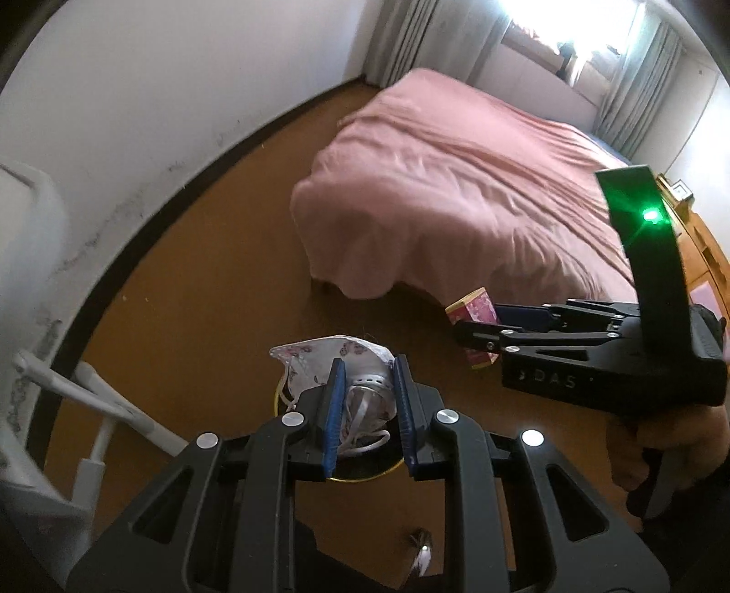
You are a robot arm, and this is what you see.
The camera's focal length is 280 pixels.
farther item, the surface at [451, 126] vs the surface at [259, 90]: the surface at [259, 90]
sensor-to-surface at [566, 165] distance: 1184 mm
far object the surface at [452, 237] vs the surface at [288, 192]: the surface at [288, 192]
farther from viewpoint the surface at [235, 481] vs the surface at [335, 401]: the surface at [335, 401]
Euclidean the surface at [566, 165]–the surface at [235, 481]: 1826 mm
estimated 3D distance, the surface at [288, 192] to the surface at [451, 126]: 663 mm
